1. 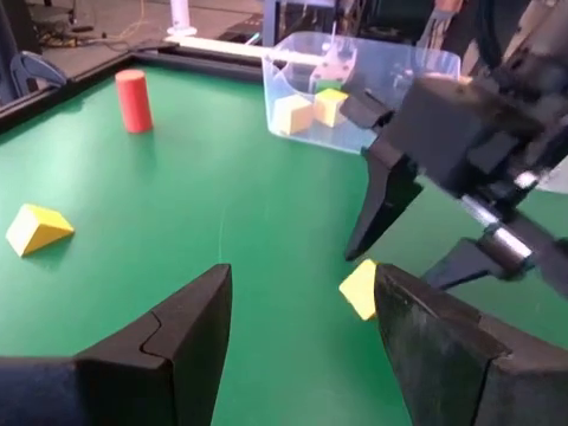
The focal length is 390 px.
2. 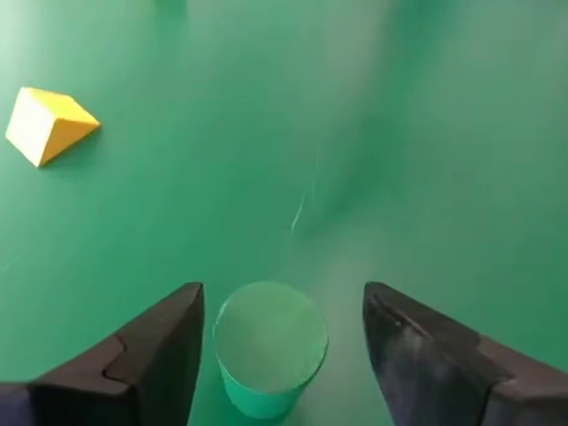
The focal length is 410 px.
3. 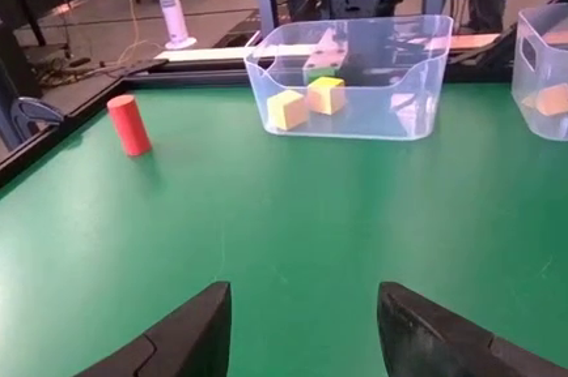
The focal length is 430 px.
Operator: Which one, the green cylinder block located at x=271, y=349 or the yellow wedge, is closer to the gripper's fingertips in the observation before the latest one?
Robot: green cylinder block
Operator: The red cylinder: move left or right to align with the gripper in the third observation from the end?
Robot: right
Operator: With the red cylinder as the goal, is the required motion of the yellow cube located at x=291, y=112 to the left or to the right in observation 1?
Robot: left
